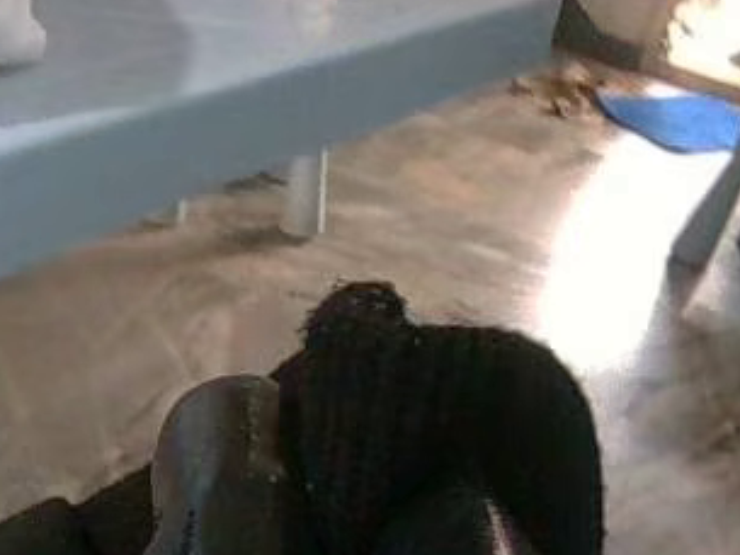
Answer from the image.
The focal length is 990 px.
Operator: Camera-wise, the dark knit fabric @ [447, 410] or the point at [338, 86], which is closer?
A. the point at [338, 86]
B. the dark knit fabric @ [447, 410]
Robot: B
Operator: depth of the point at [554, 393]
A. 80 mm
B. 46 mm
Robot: A
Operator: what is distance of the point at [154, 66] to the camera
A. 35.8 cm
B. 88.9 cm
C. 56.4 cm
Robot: A
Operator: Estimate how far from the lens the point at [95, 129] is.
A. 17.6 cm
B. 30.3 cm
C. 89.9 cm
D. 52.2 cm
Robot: B
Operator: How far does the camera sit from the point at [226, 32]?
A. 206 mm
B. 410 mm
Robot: B
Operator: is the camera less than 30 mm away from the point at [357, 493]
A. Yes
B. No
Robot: B
